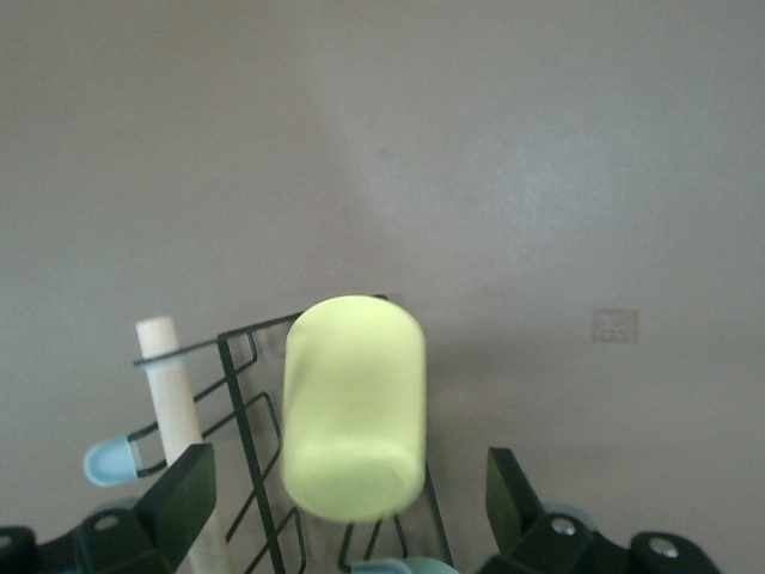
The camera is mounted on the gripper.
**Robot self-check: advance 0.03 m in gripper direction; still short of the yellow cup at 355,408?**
No

